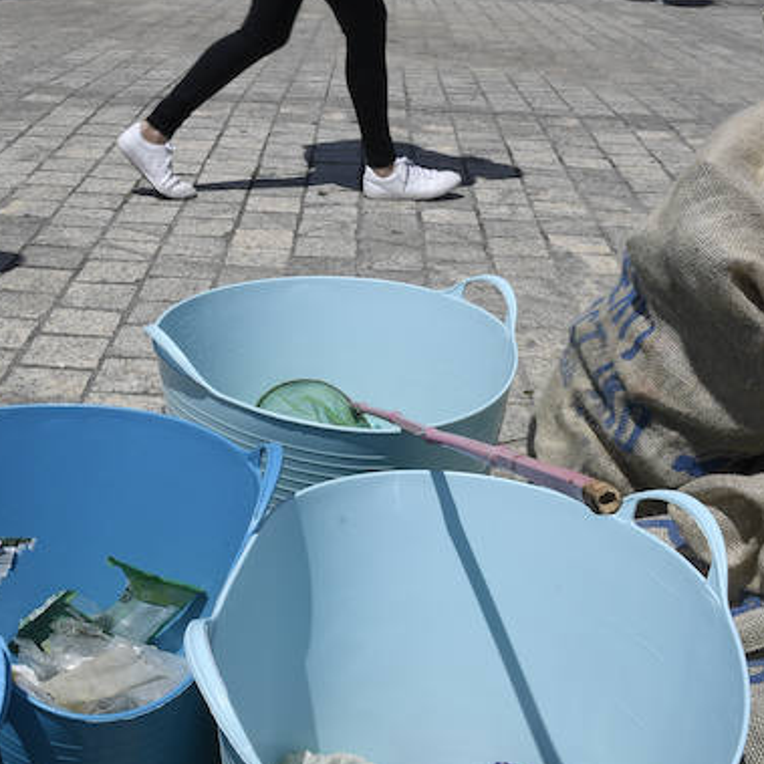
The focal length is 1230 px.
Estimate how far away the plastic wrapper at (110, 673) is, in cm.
166.5
